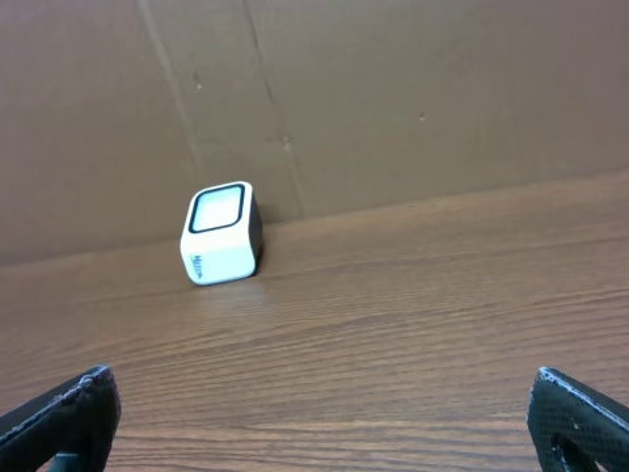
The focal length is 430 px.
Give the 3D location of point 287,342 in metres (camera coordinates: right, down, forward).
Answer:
(-0.025, 0.102, 0.407)

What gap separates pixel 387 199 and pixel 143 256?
1.309 ft

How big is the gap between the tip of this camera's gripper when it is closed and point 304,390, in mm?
269

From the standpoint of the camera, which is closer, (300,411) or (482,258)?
(300,411)

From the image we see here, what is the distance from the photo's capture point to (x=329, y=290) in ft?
1.549

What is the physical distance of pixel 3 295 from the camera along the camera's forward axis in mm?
686

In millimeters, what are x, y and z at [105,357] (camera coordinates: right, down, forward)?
(-225, 131, 460)

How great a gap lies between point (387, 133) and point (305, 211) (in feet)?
0.572

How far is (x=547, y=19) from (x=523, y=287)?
13.20 inches

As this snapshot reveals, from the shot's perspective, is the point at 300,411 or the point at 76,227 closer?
the point at 300,411

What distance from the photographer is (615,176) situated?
0.545 m

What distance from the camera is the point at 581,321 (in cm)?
33.9

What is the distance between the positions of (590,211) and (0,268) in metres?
0.976

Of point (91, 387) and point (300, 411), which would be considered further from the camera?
point (300, 411)

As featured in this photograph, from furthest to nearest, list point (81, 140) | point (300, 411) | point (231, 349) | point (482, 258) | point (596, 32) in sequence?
1. point (81, 140)
2. point (596, 32)
3. point (482, 258)
4. point (231, 349)
5. point (300, 411)

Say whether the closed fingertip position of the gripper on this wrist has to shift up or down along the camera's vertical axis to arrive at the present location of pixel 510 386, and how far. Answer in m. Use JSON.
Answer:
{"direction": "down", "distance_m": 0.073}

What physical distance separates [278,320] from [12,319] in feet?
1.370

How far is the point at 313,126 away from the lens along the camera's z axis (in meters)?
0.607

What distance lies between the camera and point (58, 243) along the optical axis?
78.6 centimetres

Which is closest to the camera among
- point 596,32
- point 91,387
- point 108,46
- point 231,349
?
point 91,387

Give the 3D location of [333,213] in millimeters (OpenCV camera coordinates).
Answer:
(30, -36, 660)

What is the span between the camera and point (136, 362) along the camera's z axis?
438 millimetres

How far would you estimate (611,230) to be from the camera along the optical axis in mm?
442

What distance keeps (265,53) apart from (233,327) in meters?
0.364

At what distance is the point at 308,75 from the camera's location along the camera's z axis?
576 mm

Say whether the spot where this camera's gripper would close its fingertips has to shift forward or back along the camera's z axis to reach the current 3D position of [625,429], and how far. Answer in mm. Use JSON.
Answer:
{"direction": "back", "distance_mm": 30}

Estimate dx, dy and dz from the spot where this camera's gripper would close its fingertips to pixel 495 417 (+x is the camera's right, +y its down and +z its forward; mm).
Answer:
(121, 88, 188)
